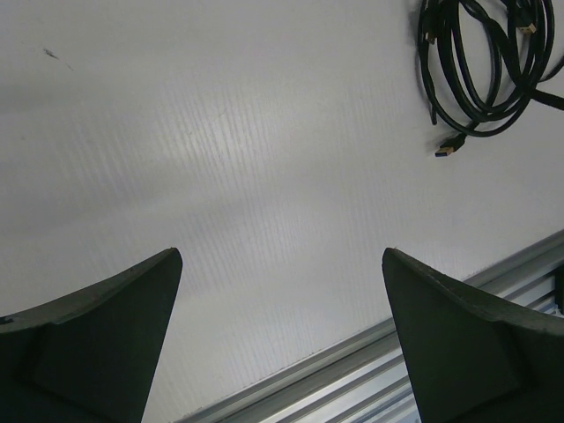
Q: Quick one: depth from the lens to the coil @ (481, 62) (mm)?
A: 322 millimeters
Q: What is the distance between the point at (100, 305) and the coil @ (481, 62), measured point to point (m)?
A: 0.370 meters
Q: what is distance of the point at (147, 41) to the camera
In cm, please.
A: 21.1 centimeters
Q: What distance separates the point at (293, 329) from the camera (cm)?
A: 29.7 centimeters
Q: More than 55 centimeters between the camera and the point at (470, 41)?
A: no
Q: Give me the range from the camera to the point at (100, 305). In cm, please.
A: 8.7 centimeters
